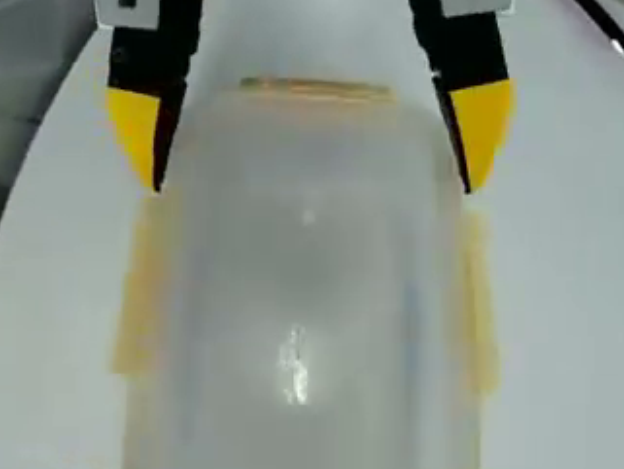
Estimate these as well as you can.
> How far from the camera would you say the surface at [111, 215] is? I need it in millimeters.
212
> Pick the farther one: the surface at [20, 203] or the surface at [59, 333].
surface at [20, 203]
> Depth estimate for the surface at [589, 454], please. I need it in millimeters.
166
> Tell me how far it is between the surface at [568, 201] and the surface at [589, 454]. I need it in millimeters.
160
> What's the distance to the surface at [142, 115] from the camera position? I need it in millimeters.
128
